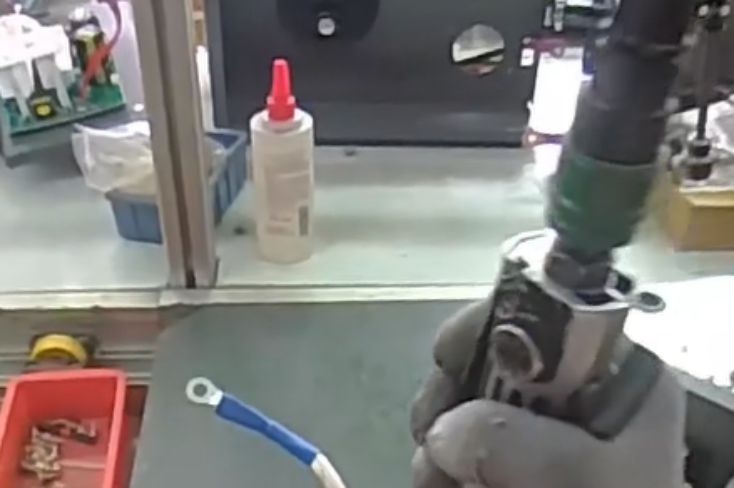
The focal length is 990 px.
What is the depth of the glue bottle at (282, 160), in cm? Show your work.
Edges: (282, 58), (282, 263)
Actual size ≈ 18.0 cm
Apparent size = 263 − 58 = 205 px
Distance = focal length × actual size ÷ apparent size = 990 × 18.0 ÷ 205 = 86.9 cm
